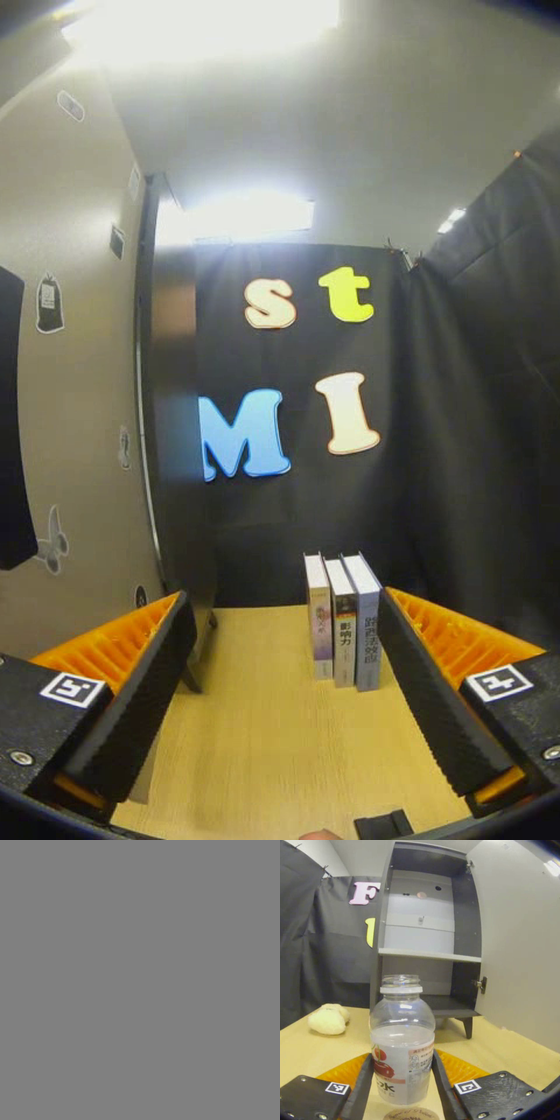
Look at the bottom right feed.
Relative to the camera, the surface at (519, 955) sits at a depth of 32.6 cm.
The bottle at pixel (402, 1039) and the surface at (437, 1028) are 60.4 cm apart.
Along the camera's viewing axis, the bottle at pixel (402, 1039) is 9.7 cm out.
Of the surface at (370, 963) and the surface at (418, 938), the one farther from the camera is the surface at (370, 963).
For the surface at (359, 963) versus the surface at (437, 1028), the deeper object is the surface at (359, 963).
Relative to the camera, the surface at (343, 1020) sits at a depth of 51.0 cm.
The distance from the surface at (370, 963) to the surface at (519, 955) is 103.7 cm.
